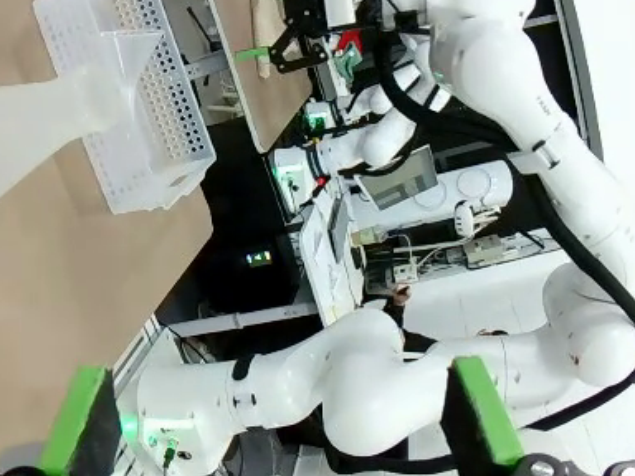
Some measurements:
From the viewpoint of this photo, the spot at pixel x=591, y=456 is 2.75 meters away.
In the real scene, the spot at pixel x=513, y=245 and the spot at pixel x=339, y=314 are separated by 2.95 meters, point to point.
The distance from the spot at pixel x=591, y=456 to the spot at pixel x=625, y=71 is 2.99 meters.
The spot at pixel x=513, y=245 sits 4.69 meters from the camera.
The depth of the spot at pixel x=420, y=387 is 0.75 meters.
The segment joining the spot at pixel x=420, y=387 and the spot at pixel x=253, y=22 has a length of 1.58 meters.
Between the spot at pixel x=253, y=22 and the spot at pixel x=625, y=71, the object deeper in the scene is the spot at pixel x=625, y=71.
